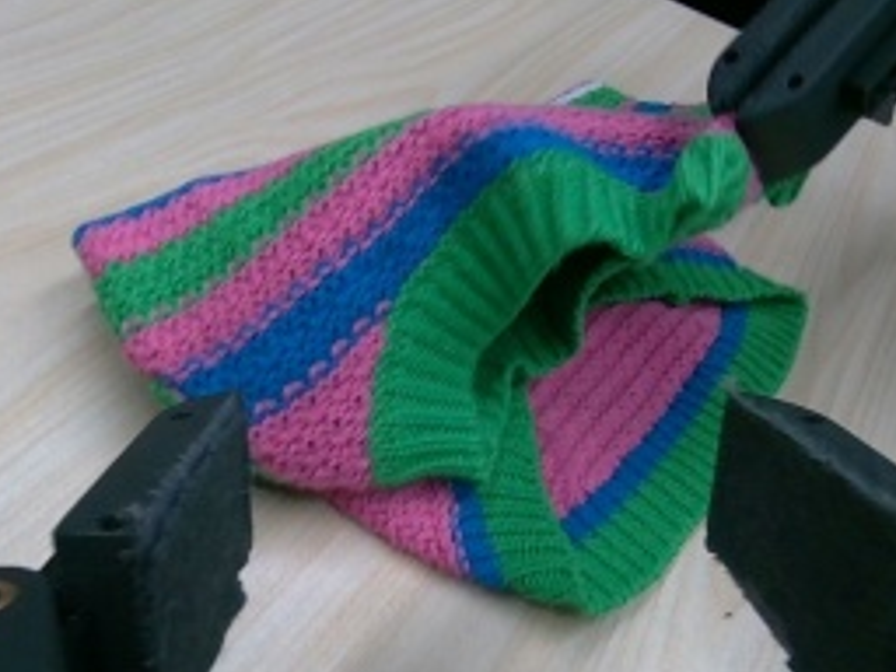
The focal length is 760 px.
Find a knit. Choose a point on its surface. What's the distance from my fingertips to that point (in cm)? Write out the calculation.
Where the fingertips would meet: pixel (481, 446), depth ≈ 11.4 cm
Knit: pixel (456, 292), depth ≈ 15.6 cm
Forward = object depth − fingertip depth = 15.6 − 11.4 = 4.2 cm
Right of the fingertips ≈ -0.1 cm
Down from the fingertips ≈ -2.9 cm
Straight-line distance = √(forward² + right² + down²) = √(4.2² + (-0.1)² + (-2.9)²) = 5.1 cm
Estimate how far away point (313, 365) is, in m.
0.15
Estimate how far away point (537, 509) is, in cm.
16.8
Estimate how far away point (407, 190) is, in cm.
15.6
